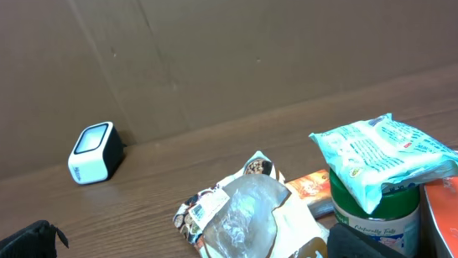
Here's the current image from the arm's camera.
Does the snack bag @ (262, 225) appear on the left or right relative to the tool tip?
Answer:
right
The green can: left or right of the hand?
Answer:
right
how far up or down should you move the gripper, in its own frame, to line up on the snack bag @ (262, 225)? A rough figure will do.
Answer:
down 115 millimetres
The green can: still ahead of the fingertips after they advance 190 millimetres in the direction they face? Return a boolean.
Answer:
false
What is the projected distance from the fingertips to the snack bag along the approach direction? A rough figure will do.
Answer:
about 130 millimetres
